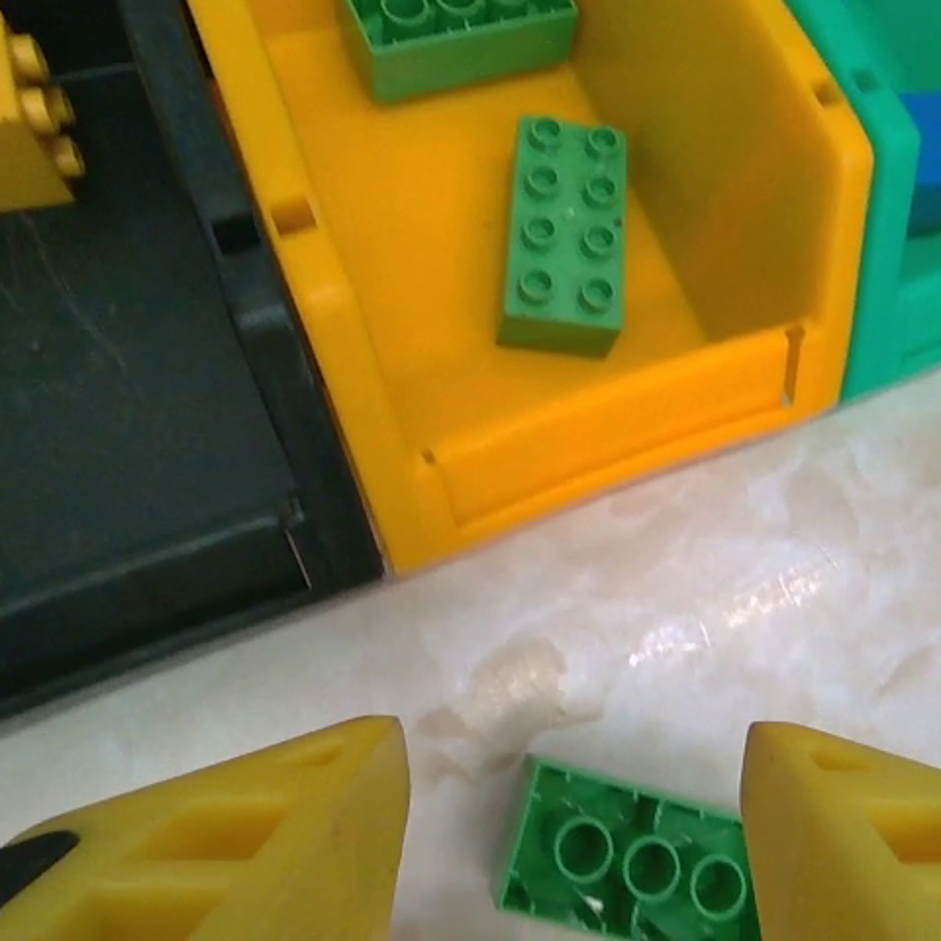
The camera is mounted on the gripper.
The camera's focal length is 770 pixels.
Query: The location of the orange bin seen at <475, 436>: how do I move the yellow-orange lego seen at <18, 161> there, using the camera's left/right, up/down and forward/back?
A. right by 11.4cm, down by 6.8cm, back by 2.3cm
B. left by 11.4cm, down by 6.8cm, back by 2.3cm
C. right by 11.4cm, up by 6.8cm, back by 2.3cm
D. left by 11.4cm, up by 6.8cm, back by 2.3cm
Result: A.
Query: Hey, is the long green lego seen at <567, 236> at most 9.2cm away from the gripper's fingertips if you measure in a straight line?
A. No
B. Yes
Result: A.
